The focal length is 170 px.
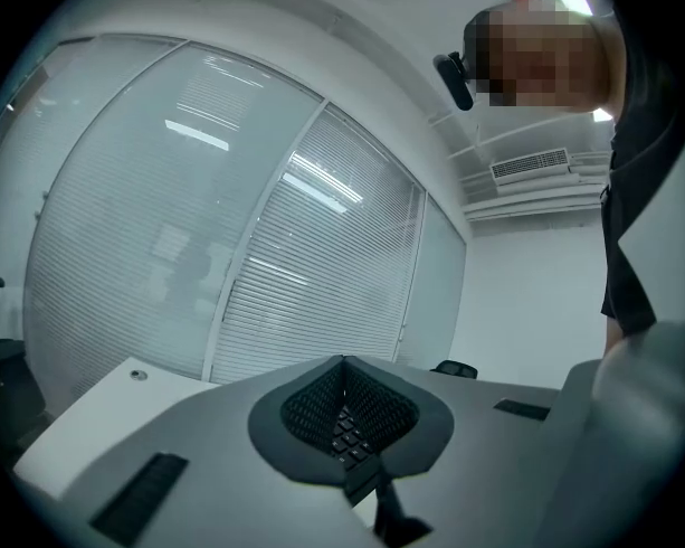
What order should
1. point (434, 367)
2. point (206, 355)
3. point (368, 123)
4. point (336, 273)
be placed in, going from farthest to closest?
1. point (434, 367)
2. point (368, 123)
3. point (336, 273)
4. point (206, 355)

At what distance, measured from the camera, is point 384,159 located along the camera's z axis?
1.017 meters

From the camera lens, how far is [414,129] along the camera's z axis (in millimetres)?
1215

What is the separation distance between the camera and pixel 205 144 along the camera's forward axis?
46.3 centimetres

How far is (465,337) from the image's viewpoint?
4.894 ft

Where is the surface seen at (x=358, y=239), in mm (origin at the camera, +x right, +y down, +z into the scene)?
(83, -181, 879)

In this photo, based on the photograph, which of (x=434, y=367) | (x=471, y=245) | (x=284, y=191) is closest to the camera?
(x=284, y=191)

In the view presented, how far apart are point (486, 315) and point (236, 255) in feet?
7.055

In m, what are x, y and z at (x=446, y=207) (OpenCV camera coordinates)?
(1.012, -0.649, 1.436)

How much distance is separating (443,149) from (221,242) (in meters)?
2.314

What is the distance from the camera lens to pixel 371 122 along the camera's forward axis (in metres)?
0.928

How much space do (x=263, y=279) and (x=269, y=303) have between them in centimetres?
10.3

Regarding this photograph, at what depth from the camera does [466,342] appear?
146.6 centimetres

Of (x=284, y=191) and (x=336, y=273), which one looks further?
(x=336, y=273)

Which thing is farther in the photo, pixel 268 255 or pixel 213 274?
pixel 268 255

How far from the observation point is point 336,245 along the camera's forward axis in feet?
2.656

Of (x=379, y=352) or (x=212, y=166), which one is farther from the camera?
(x=379, y=352)

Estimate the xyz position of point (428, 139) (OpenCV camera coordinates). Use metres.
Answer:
(0.887, -1.384, 1.355)

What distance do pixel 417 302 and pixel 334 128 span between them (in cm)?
125.5

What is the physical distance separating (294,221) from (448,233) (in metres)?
1.477

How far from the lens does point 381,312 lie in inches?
38.14

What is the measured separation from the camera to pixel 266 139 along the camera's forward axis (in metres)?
0.603

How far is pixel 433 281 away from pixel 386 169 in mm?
921
